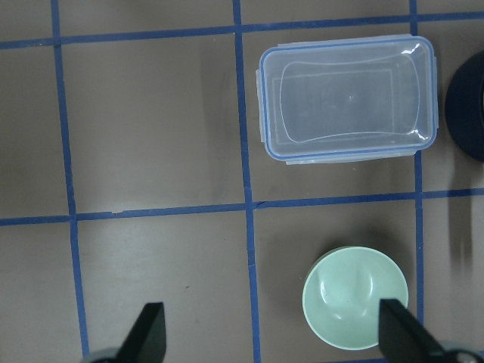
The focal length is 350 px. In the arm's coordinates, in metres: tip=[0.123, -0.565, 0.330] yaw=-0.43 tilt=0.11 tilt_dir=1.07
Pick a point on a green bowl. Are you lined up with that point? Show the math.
Green bowl: at (346, 283)
Going straight down, the gripper lands at: (251, 222)
Offset right in the picture ≈ 0.131 m
Offset up in the picture ≈ -0.089 m
Picture right, in the arm's axes = (cos(yaw), sin(yaw)) = (cos(-0.43), sin(-0.43)) = (0.909, -0.417)
Picture up, in the arm's axes = (-sin(yaw), cos(yaw)) = (0.417, 0.909)
Move = offset right × picture right + offset up × picture up = 0.131 × (0.909, -0.417) + (-0.089) × (0.417, 0.909) = (0.082, -0.136) m
Target = tip + move = (0.123, -0.565) + (0.082, -0.136) = (0.205, -0.701) m
Distance to move = √(0.082² + (-0.136)²) = 0.159 m
Lined up (within 0.02 m)? 0.159 ≥ 0.02, so no
